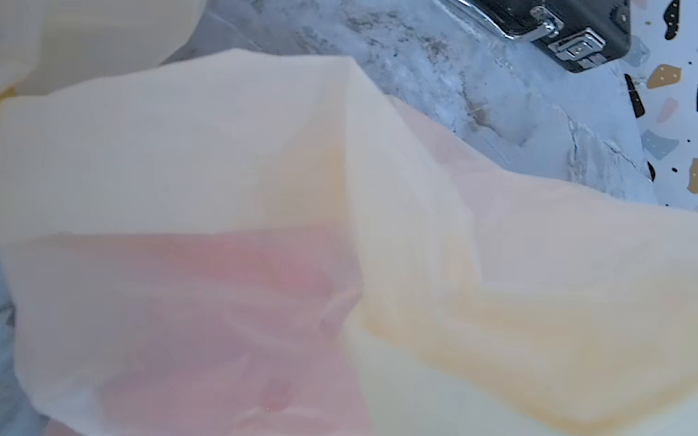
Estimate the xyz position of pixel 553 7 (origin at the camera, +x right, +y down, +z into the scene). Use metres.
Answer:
(0.160, -0.154, 0.329)

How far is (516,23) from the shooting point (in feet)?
1.16

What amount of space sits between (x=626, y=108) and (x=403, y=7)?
33.2 centimetres

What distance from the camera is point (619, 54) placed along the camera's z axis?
14.45 inches

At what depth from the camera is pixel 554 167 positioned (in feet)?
1.29

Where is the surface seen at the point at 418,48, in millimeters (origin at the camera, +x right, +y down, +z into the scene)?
(49, -111, 312)

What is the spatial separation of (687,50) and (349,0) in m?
0.44

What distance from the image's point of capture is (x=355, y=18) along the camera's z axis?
286 millimetres

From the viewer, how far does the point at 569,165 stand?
40.9 centimetres

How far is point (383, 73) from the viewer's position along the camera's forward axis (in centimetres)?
29.5

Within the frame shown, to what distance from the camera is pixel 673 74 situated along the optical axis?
1.595ft

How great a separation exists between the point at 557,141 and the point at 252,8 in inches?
11.37

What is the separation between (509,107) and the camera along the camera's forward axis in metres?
0.36

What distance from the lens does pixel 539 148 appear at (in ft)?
1.26

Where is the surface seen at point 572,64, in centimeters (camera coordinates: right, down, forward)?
(21.0, -13.3, 39.6)
